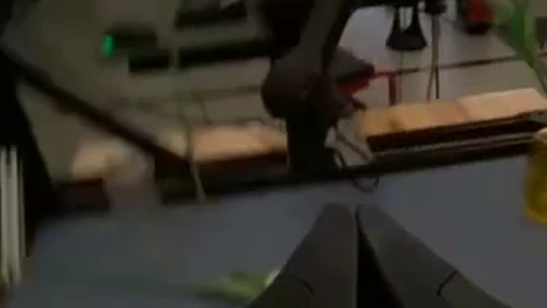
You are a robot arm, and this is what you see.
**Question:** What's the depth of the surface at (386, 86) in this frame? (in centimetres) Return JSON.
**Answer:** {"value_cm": 238.5}

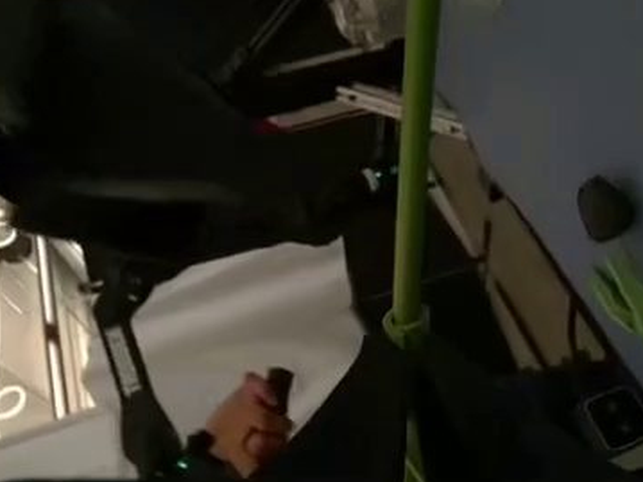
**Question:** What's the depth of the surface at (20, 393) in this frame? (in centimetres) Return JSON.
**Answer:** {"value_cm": 377.4}

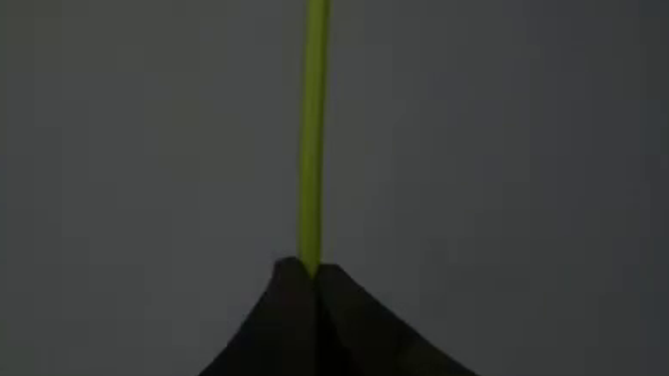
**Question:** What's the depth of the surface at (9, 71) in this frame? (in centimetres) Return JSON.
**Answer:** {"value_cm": 22.4}

